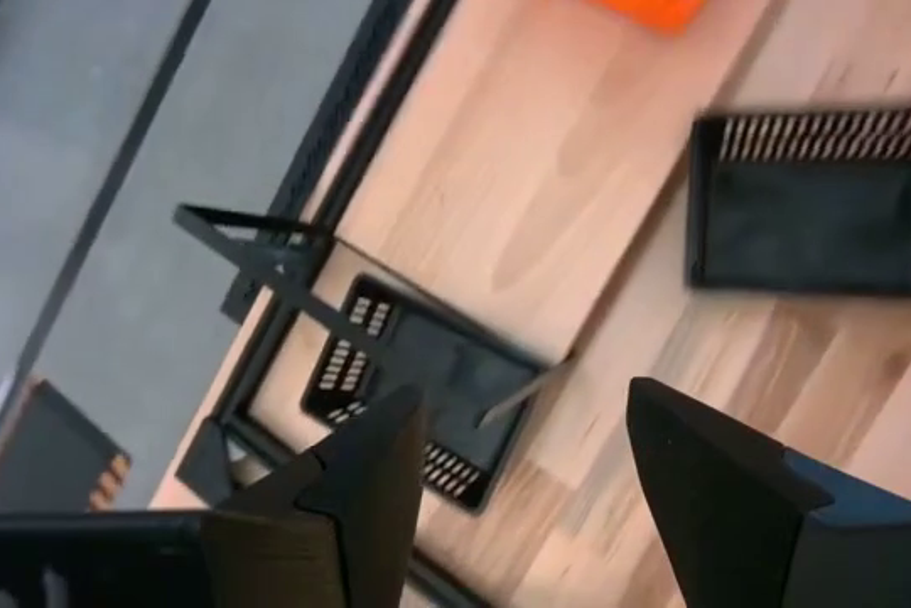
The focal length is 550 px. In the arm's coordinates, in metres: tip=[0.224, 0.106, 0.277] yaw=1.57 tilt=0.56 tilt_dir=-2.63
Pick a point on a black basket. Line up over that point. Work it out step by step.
Black basket: pixel (844, 205)
Spot straight below the gripper: (612, 388)
Gap right in the image: about 0.152 m
Gap up in the image: about 0.118 m
Image right, in the arm's axes = (cos(yaw), sin(yaw)) = (cos(1.57), sin(1.57)) = (0.001, 1.000)
Image up, in the arm's axes = (-sin(yaw), cos(yaw)) = (-1.000, 0.001)
Move = gap right * image right + gap up * image up = 0.152 * (0.001, 1.000) + 0.118 * (-1.000, 0.001) = (-0.118, 0.152) m
Goal = tip + move = (0.224, 0.106) + (-0.118, 0.152) = (0.106, 0.258) m
Length of the move = sqrt((-0.118)^2 + 0.152^2) = 0.192 m
Lined up before moving (within 0.02 m)? 0.192 >= 0.02, so no
